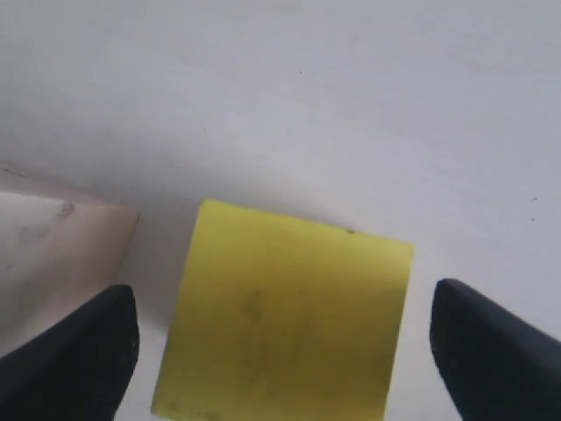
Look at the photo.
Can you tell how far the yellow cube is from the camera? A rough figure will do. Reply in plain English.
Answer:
The depth is 4 in.
